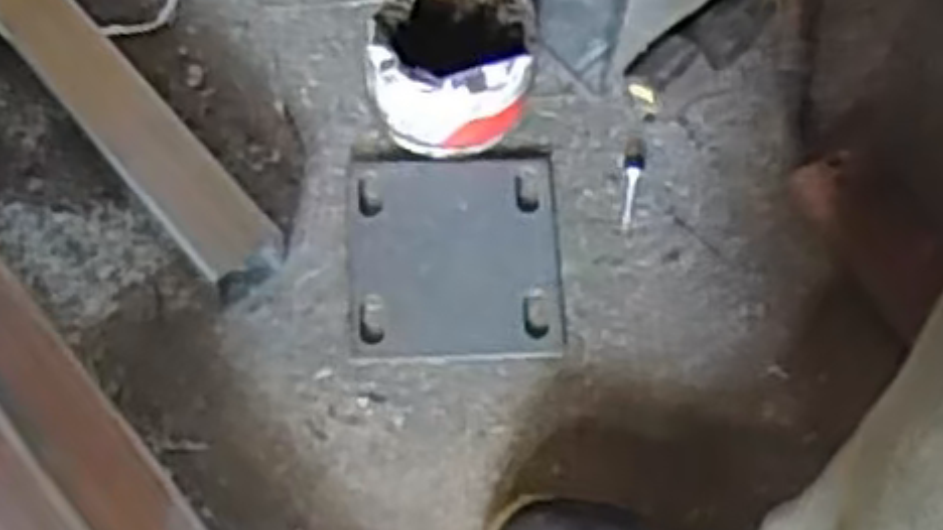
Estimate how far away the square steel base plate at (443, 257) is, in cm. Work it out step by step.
Edges: (347, 257), (561, 257)
True size ≈ 10.6 cm
Size in pixels = 561 - 347 = 214 px
Focal length ≈ 1440 px
Depth = focal length · true size / size in pixels = 1440 · 10.6 / 214 = 71.3 cm
